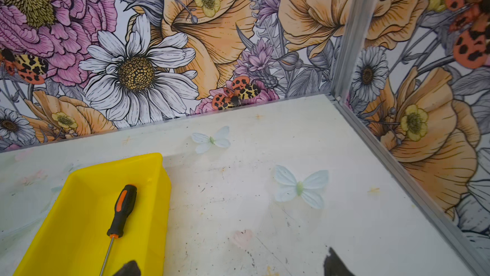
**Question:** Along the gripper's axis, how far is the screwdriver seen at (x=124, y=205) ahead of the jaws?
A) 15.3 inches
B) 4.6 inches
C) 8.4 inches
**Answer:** C

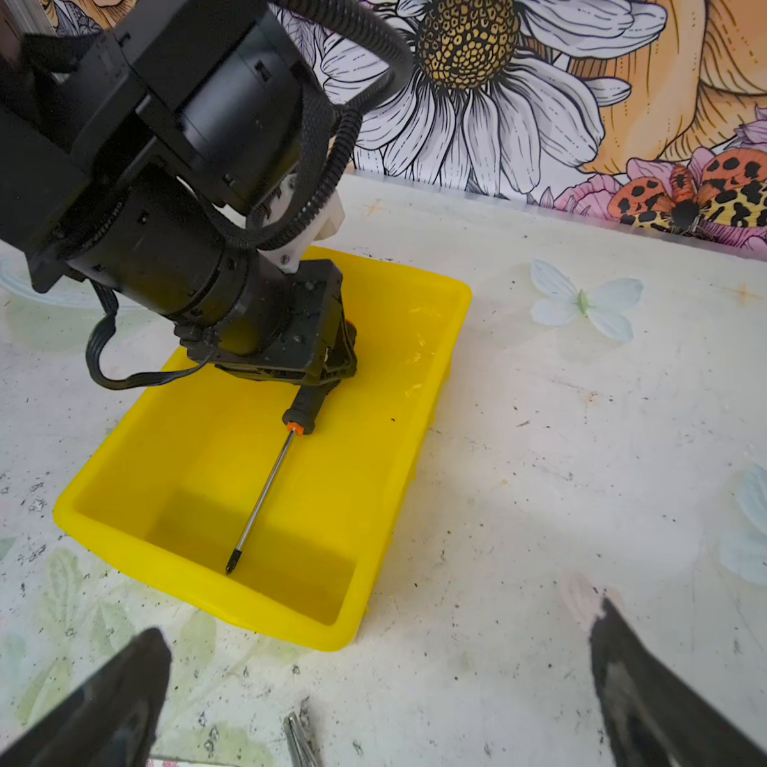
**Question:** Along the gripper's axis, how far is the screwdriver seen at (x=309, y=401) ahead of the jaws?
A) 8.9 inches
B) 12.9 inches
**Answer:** A

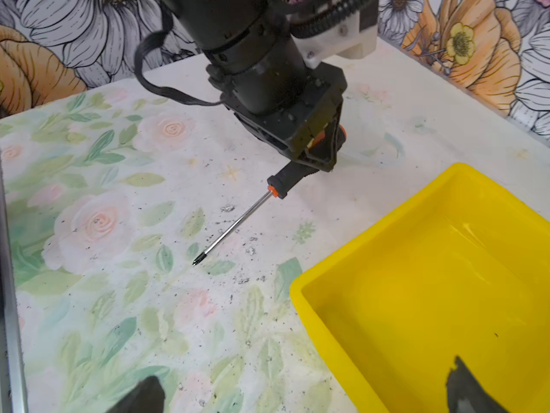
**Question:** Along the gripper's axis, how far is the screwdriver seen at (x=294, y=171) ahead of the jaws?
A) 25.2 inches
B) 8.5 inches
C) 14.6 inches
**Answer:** B

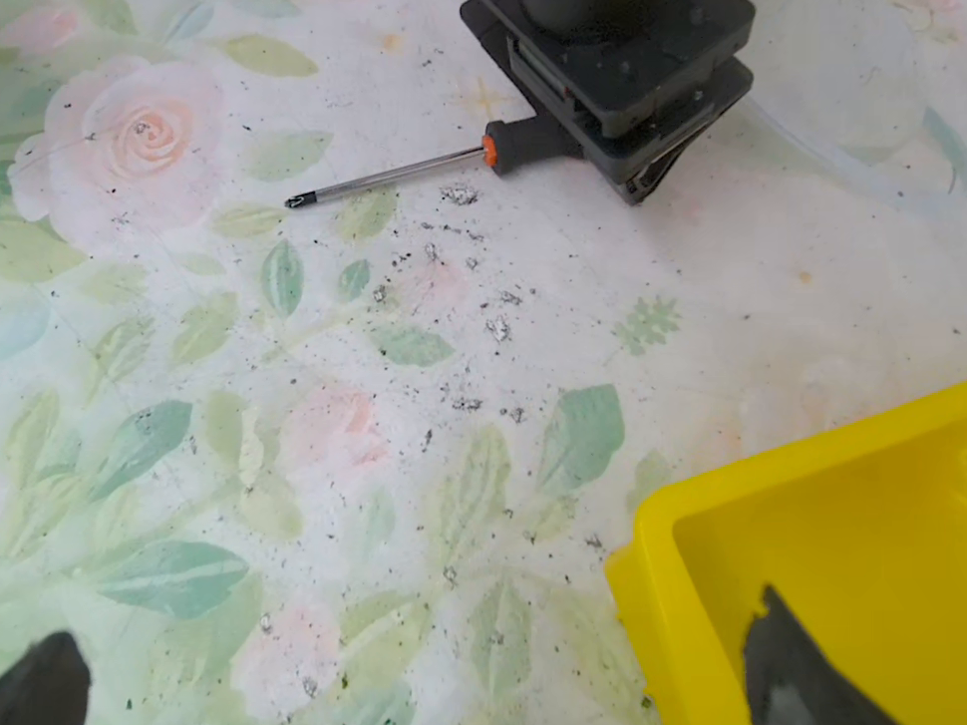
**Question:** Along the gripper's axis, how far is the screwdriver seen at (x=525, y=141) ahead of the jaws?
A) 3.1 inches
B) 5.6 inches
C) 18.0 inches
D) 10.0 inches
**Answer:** D

